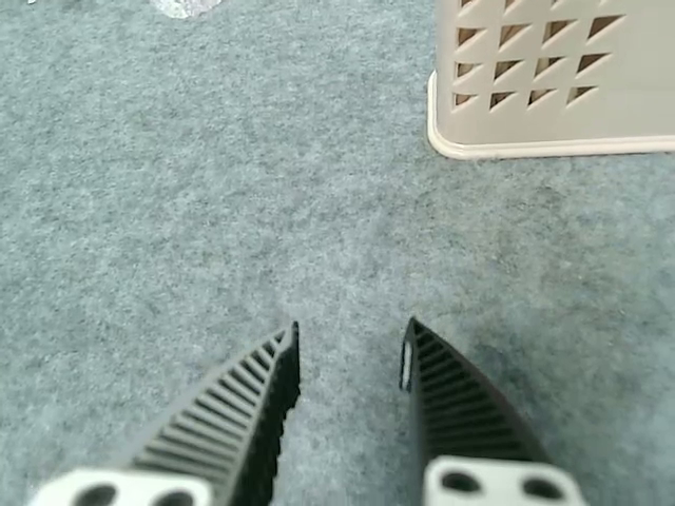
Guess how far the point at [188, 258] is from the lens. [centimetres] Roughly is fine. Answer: Approx. 20 cm.
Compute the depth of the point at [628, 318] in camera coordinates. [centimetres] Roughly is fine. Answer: Approx. 17 cm.
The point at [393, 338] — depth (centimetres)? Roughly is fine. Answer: Approx. 18 cm.
